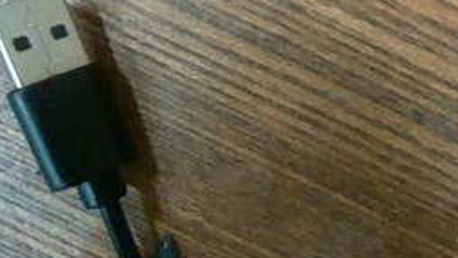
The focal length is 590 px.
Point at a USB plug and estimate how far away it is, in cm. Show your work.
Pixel: (60, 97)
Opposite edges: (16, 116), (112, 86)
Size in the image = √((112 − 16)² + (116 − 86)²) = 101 px
Real size ≈ 1.5 cm
Depth = focal length × real size / size in the image = 590 × 1.5 / 101 = 8.8 cm
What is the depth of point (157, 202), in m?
0.103
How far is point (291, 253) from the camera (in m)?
0.102
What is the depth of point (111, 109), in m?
0.096
